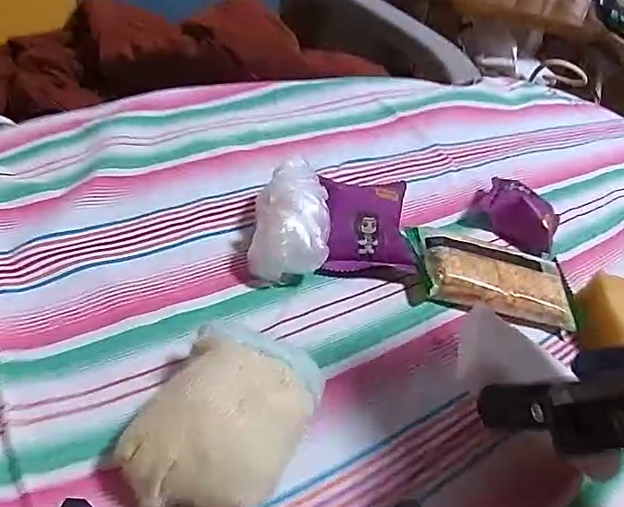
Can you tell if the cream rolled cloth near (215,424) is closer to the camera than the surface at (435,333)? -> yes
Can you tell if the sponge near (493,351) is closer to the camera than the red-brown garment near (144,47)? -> yes
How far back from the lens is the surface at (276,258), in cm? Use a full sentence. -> The estimated depth of the surface at (276,258) from the camera is 27.2 centimeters.
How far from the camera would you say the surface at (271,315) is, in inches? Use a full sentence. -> The distance from the camera to the surface at (271,315) is 10.6 inches.
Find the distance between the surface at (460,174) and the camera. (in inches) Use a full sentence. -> Looking through the camera, the surface at (460,174) is about 16.4 inches away.
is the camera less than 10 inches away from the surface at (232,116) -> no
